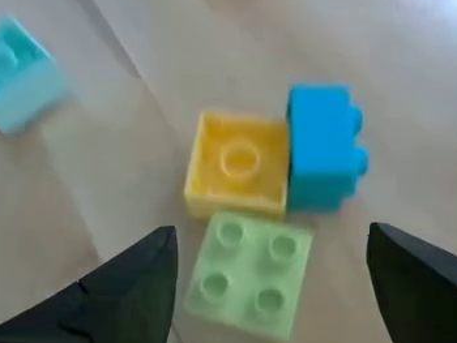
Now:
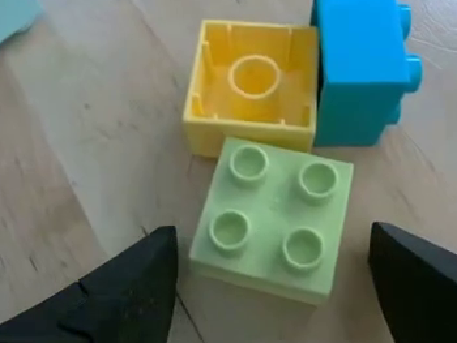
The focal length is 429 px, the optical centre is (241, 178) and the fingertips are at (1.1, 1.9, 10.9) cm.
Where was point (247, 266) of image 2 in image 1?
[227, 315]
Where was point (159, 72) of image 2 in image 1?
[164, 145]
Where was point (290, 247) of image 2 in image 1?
[260, 300]
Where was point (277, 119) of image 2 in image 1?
[256, 195]
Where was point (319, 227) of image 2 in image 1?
[282, 285]
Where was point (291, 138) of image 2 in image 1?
[267, 211]
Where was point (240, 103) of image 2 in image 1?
[229, 182]
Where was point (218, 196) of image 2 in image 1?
[207, 258]
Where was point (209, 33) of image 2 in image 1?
[206, 124]
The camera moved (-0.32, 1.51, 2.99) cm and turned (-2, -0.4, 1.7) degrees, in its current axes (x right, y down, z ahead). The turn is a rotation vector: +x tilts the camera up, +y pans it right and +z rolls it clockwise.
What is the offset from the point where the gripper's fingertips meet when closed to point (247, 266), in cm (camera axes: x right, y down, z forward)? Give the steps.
Match in image 1: (227, 315)
Lens distortion: small
Without the rotation = (227, 315) rotated by (2, 0.4, -1.7) degrees = (234, 299)
Shift in y = 299 - 266 = 33 px
Pixels from centre = 299 - 178 = 121 px
Depth = (focal length · move down - pixels from centre · move ahead) / shift = (429 · 1.51 - 121 · 2.99) / 33 = (647.79 - 361.79) / 33 = 286 / 33 = 8.7 cm
Right of the camera = (x - centre x) · depth / focal length = (247 - 241) · 8.7 / 429 = 0.1 cm
Down from the camera = (y - centre y) · depth / focal length = (266 - 178) · 8.7 / 429 = 1.8 cm
Offset = (right, down, depth) - fingertips = (0.1, 1.8, 8.7) - (1.1, 1.9, 10.9) = (-1.0, -0.1, -2.2) cm
Between the fingers? yes
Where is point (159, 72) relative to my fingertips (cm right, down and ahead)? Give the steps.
Match in image 1: (164, 145)
Lens distortion: small
Without the rotation = (164, 145) rotated by (2, 0.4, -1.7) degrees = (166, 132)
Shift in y = 132 - 72 = 60 px
Pixels from centre = 132 - 178 = -46 px
Depth = (focal length · move down - pixels from centre · move ahead) / shift = (429 · 1.51 - (-46) · 2.99) / 60 = (647.79 - (-137.54)) / 60 = 785.33 / 60 = 13.1 cm
Right of the camera = (x - centre x) · depth / focal length = (159 - 241) · 13.1 / 429 = -2.5 cm
Down from the camera = (y - centre y) · depth / focal length = (72 - 178) · 13.1 / 429 = -3.2 cm
Offset = (right, down, depth) - fingertips = (-2.5, -3.2, 13.1) - (1.1, 1.9, 10.9) = (-3.6, -5.1, 2.2) cm
Between the fingers? no
